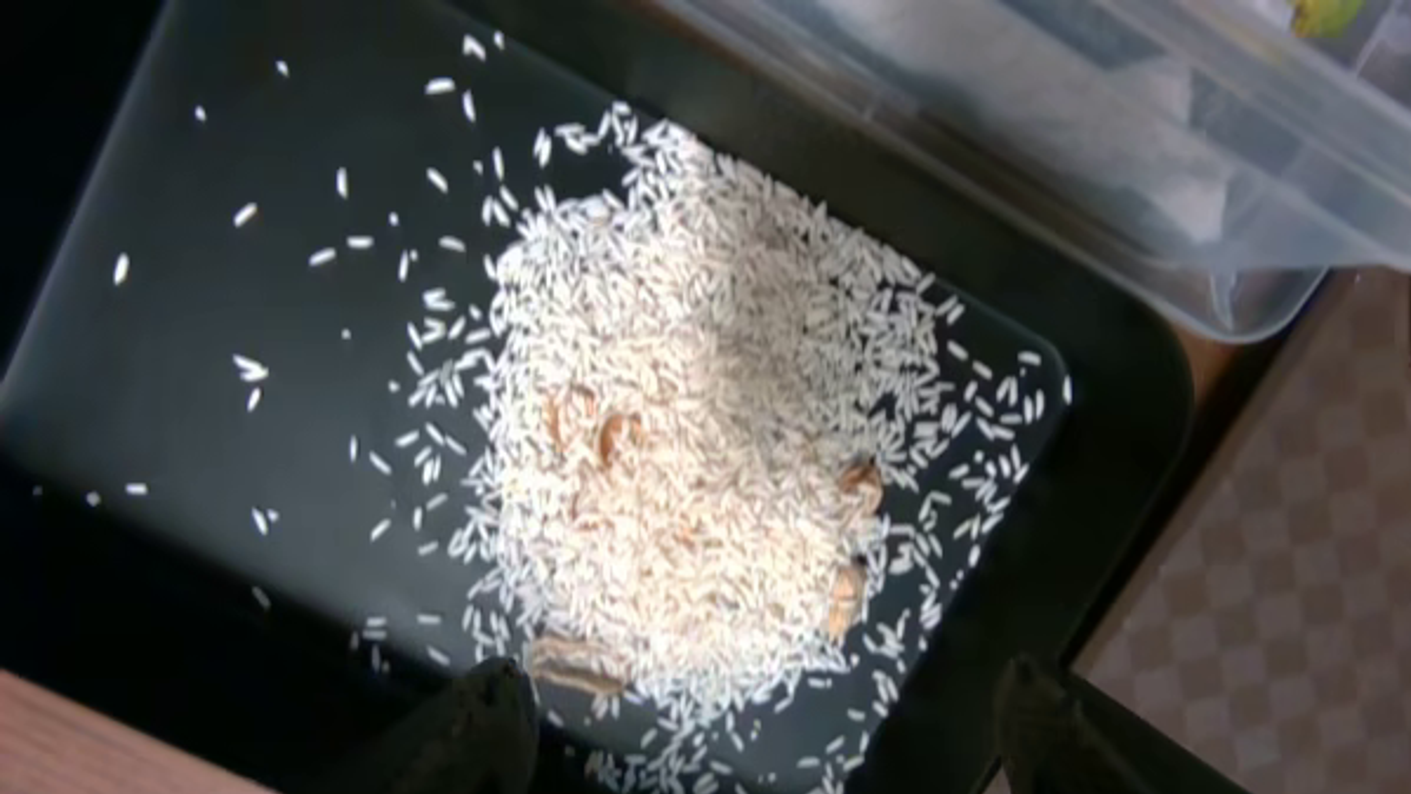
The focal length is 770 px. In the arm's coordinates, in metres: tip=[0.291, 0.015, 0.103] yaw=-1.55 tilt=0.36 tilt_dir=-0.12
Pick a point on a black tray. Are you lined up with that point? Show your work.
Black tray: at (107, 592)
Spot straight below the gripper: (734, 513)
Error right in the image: about -0.157 m
Error up in the image: about -0.021 m
Image right, in the arm's axes = (cos(yaw), sin(yaw)) = (cos(-1.55), sin(-1.55)) = (0.021, -1.000)
Image up, in the arm's axes = (-sin(yaw), cos(yaw)) = (1.000, 0.021)
Move = error right * image right + error up * image up = -0.157 * (0.021, -1.000) + (-0.021) * (1.000, 0.021) = (-0.024, 0.157) m
Goal = tip + move = (0.291, 0.015) + (-0.024, 0.157) = (0.267, 0.172) m
Distance to move = sqrt((-0.024)^2 + 0.157^2) = 0.159 m
Lined up (within 0.02 m)? 0.159 >= 0.02, so no
